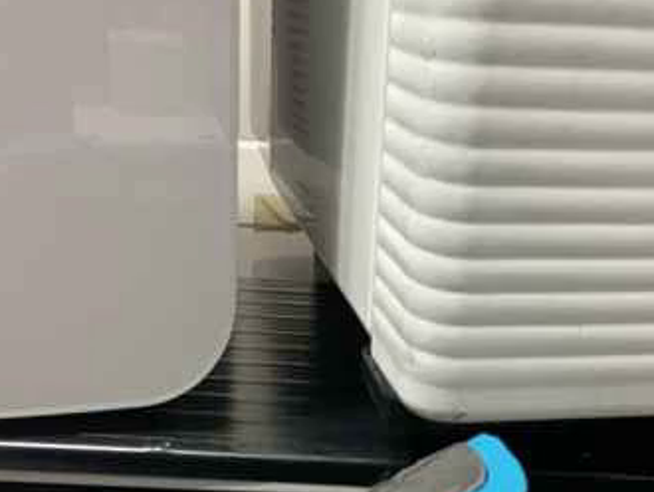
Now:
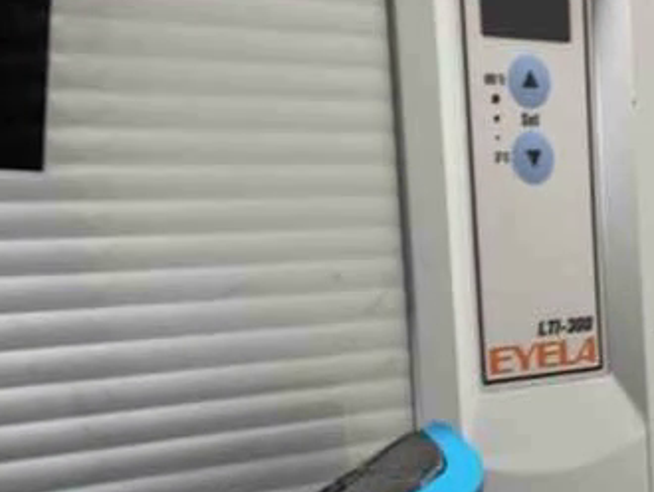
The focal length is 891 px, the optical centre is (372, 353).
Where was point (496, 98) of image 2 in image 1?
out of view
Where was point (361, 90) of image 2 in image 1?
out of view
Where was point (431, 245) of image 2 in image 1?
out of view
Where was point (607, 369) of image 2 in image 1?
out of view
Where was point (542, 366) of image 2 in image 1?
out of view
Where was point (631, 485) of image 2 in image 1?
out of view
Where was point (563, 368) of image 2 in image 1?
out of view
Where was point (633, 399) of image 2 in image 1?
out of view
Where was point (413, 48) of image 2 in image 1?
out of view
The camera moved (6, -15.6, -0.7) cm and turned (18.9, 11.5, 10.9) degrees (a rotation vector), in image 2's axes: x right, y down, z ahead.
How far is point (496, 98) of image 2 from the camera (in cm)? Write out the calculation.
In image 1: out of view, so can't triangulate
Depth by eye ≈ 18.6 cm
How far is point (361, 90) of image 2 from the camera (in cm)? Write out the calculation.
In image 1: out of view, so can't triangulate
Depth by eye ≈ 17.2 cm
